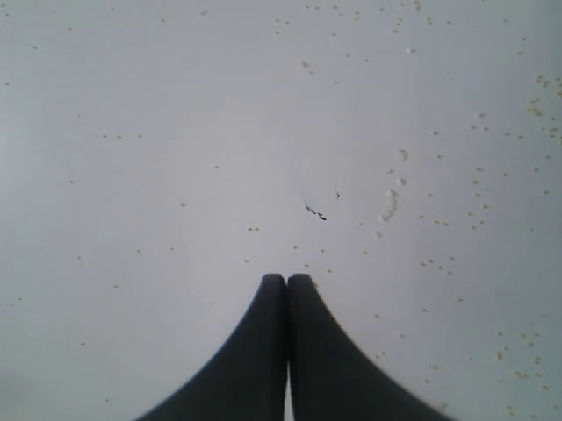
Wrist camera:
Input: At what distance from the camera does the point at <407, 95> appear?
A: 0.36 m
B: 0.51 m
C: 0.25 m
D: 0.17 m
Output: C
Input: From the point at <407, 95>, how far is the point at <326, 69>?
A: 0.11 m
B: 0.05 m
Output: B
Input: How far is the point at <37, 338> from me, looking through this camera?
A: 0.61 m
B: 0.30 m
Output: B
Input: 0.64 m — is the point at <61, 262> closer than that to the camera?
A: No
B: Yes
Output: B
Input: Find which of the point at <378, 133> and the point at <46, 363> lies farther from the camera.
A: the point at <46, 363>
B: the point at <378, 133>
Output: A
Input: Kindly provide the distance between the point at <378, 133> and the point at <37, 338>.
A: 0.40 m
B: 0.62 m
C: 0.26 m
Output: C
